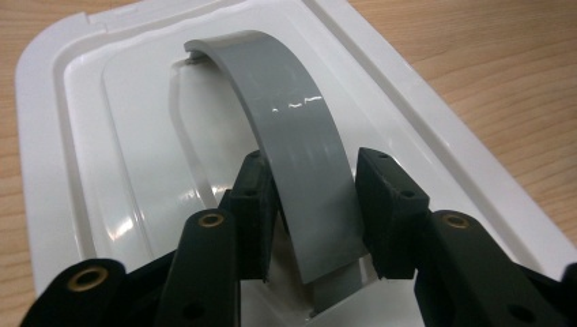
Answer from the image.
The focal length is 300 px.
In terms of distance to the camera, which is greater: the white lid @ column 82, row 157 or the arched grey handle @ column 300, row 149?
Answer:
The white lid is the more distant one.
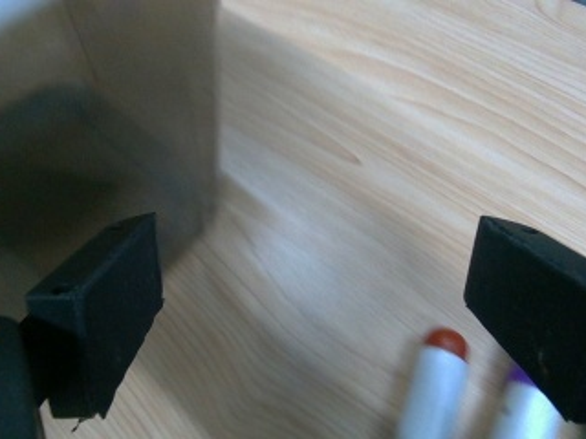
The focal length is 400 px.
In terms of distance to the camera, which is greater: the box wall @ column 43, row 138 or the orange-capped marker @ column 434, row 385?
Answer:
The box wall is the more distant one.
